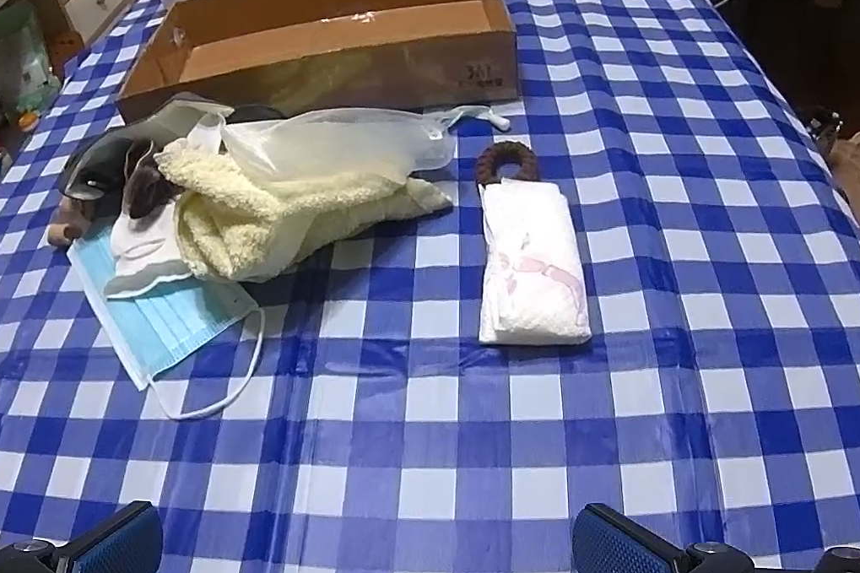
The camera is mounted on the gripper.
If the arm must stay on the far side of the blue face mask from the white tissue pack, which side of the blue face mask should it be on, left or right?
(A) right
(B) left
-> (B)
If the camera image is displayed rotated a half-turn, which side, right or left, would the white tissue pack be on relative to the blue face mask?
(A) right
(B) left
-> (B)
